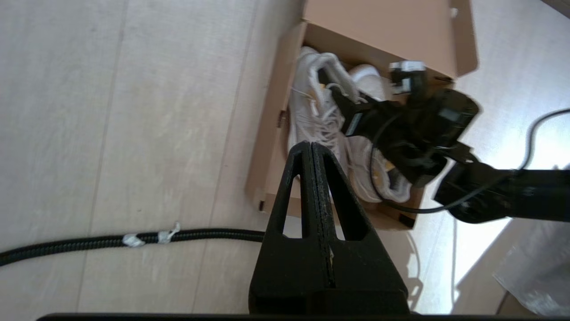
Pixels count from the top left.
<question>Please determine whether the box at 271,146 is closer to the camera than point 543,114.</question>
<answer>Yes.</answer>
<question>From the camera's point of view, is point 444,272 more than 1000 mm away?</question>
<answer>No.</answer>
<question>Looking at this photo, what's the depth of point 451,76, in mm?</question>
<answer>554 mm.</answer>
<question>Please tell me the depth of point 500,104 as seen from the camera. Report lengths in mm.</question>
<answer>789 mm.</answer>
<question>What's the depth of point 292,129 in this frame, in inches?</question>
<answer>22.0 in.</answer>
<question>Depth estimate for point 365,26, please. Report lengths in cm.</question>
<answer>48.2 cm.</answer>
